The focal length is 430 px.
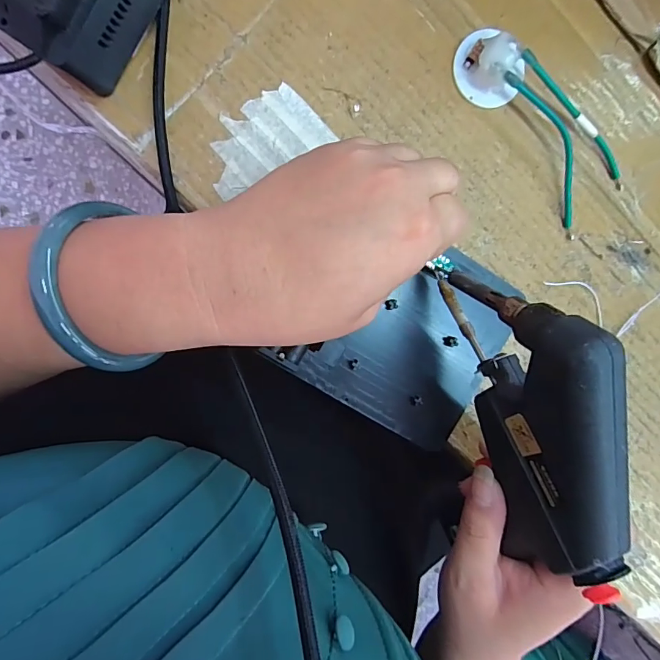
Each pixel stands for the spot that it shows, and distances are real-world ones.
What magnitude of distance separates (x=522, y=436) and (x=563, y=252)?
14.0 centimetres

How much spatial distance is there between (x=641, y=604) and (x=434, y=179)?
32.9 cm

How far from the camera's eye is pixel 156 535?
14.7 centimetres

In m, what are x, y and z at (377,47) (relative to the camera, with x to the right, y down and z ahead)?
(0.026, -0.159, 0.237)

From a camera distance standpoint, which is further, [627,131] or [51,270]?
[627,131]

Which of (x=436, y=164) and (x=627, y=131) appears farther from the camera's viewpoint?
(x=627, y=131)

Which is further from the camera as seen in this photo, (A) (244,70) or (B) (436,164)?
(A) (244,70)

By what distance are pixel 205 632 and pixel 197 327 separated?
4.10 inches

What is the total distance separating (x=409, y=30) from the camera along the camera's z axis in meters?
0.239

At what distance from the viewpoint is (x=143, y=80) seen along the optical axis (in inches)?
8.64

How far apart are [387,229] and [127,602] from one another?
0.149 meters

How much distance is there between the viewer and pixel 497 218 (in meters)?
0.261

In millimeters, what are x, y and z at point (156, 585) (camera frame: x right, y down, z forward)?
(-57, 84, 141)

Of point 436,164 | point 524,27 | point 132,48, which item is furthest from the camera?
point 524,27

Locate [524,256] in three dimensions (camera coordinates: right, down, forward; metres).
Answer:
(0.120, -0.046, 0.266)

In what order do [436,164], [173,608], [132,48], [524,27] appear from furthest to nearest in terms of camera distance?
1. [524,27]
2. [132,48]
3. [436,164]
4. [173,608]

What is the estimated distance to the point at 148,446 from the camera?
0.590 ft

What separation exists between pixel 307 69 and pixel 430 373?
190mm

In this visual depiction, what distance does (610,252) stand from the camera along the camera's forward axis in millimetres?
274

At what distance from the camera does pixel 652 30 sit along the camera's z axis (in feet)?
0.838

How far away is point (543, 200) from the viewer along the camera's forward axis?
0.865 feet

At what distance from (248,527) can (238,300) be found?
9.3 cm

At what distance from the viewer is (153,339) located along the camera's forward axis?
0.159m
